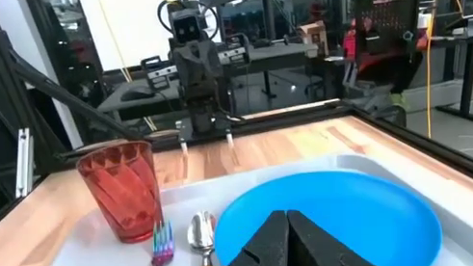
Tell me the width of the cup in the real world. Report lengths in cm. 7.3
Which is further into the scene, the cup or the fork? fork
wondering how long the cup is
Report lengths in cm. 12.6
